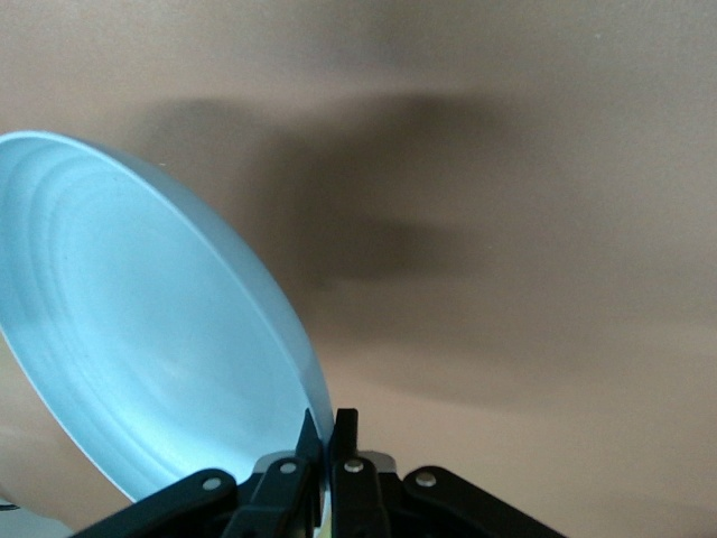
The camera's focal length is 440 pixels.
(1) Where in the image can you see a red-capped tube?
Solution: I don't see the red-capped tube anywhere in the frame.
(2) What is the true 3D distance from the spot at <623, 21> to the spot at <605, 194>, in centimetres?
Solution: Looks like 7.1 centimeters.
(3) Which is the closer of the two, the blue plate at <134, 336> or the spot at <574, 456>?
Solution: The blue plate at <134, 336> is in front.
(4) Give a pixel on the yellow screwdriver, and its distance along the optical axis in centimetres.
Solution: No yellow screwdriver in view, so I can't say.
